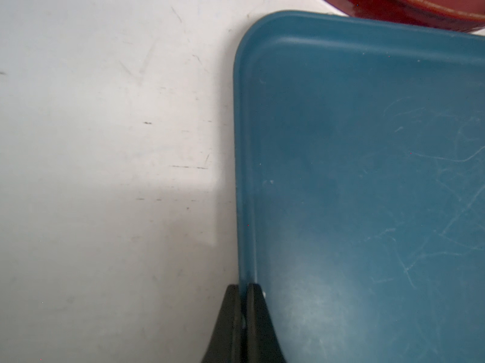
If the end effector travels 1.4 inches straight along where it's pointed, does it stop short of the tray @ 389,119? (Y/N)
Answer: Y
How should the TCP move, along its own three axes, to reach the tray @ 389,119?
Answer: right by 0.08 metres / up by 0.06 metres / forward by 0.06 metres
